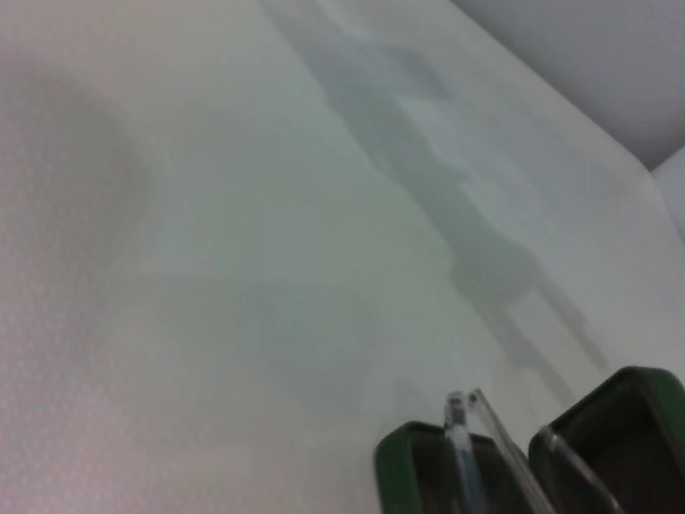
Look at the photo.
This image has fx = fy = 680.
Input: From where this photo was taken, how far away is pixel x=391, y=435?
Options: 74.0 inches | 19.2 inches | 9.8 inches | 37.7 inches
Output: 9.8 inches
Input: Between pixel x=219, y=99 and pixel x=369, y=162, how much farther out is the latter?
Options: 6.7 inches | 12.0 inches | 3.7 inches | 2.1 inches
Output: 2.1 inches
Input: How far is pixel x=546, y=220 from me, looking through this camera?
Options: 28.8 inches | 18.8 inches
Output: 18.8 inches
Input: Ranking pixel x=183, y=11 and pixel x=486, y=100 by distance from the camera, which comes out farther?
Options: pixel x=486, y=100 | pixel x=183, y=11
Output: pixel x=486, y=100
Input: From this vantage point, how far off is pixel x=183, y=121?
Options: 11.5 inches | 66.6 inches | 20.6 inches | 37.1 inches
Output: 11.5 inches
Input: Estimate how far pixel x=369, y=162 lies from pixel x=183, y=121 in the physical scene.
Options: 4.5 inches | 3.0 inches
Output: 4.5 inches
